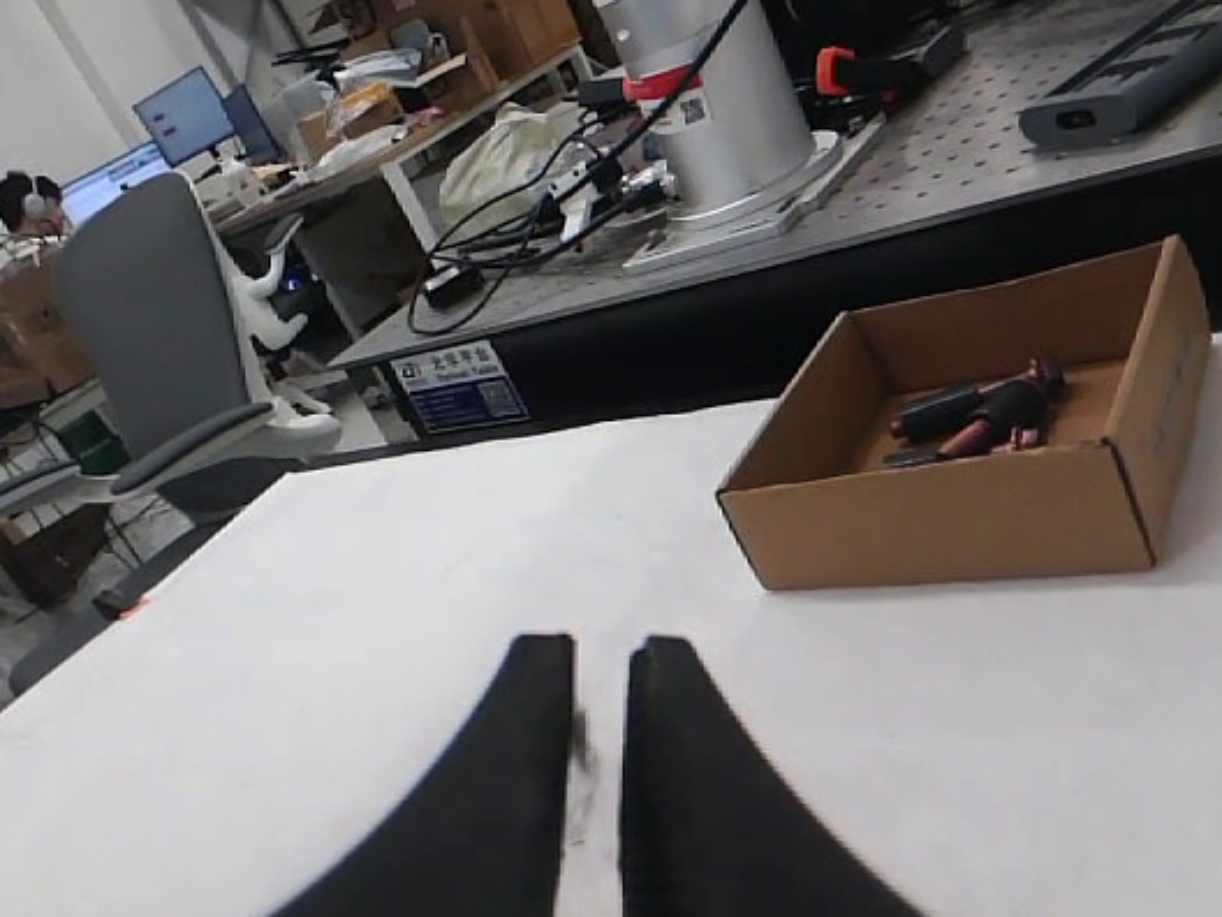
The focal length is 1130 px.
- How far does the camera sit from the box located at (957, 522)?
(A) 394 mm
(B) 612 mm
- (A) 394 mm
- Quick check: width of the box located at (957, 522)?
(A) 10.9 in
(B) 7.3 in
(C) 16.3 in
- (B) 7.3 in
